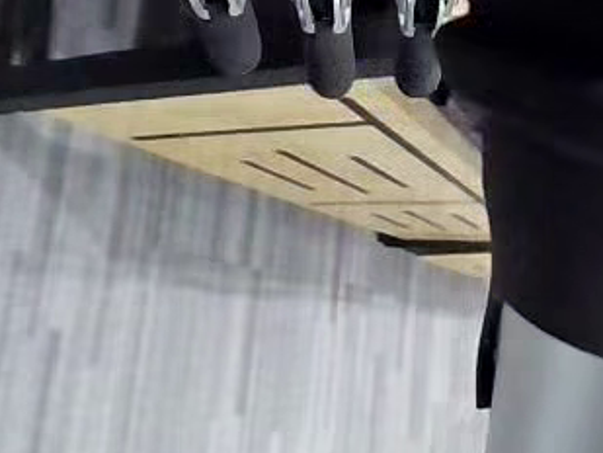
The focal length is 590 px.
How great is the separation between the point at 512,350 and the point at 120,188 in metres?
0.956

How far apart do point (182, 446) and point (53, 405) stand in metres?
0.251

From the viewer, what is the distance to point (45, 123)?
883 millimetres

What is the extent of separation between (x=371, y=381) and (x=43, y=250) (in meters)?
0.942

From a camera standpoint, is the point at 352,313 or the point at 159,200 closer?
the point at 159,200

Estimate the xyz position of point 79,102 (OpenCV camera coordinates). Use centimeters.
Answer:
(-23.0, -13.6, 70.1)

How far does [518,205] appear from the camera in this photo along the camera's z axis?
2.30 inches

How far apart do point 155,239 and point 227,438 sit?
1.314 ft

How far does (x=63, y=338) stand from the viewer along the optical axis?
92.3cm

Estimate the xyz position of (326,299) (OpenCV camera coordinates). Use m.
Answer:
(0.064, 0.168, 1.416)

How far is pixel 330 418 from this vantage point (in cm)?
144.4

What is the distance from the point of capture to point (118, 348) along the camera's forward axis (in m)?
0.988

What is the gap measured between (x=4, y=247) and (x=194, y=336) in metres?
0.351

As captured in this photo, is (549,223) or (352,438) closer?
(549,223)

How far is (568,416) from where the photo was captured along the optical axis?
0.209ft

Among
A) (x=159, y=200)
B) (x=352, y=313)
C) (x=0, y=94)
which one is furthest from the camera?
(x=352, y=313)

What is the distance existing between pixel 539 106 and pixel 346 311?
1.451 m

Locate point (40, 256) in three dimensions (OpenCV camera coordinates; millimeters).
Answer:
(-329, 35, 891)

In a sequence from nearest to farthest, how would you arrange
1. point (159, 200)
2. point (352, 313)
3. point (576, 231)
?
point (576, 231) < point (159, 200) < point (352, 313)

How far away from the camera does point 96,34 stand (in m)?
0.881

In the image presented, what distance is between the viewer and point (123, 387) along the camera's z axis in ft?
3.283

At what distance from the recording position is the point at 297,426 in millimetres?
1337

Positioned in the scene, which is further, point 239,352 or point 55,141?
point 239,352
